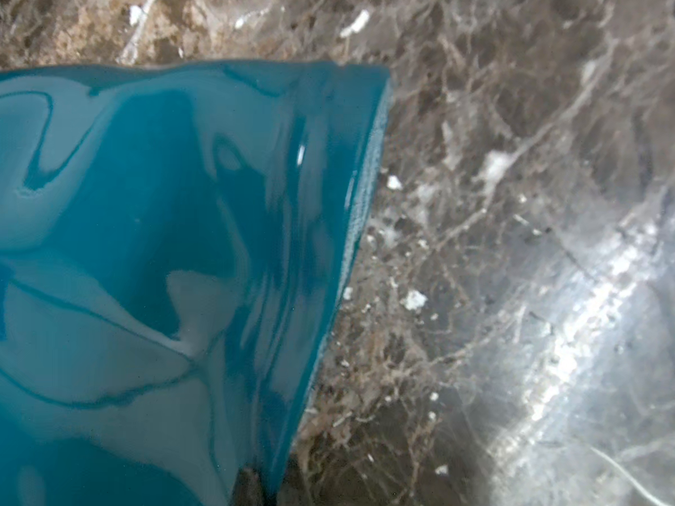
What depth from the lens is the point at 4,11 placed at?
149 mm

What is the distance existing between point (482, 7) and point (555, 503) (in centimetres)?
12.8

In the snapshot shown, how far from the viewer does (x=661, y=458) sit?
10.6 centimetres

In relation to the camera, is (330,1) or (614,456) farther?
(330,1)

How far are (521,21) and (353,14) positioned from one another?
0.048 meters

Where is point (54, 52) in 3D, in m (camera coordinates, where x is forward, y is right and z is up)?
(0.143, -0.118, 0.079)

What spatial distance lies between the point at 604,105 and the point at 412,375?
0.083m

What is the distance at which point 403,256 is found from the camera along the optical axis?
118 mm

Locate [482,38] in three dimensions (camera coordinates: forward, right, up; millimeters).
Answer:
(122, 40, 57)

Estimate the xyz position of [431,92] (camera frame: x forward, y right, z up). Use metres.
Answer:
(0.122, 0.026, 0.044)

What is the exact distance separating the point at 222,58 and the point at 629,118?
120 millimetres

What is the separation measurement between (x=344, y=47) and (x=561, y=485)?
0.430 ft

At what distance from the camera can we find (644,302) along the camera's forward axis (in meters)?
0.110

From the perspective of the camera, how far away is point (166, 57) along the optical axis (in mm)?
136

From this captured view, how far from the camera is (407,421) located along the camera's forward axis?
11.3 centimetres

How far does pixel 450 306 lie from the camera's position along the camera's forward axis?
115mm

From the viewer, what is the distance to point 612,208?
0.113 metres

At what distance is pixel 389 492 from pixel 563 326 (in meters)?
0.063

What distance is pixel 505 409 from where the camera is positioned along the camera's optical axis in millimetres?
111
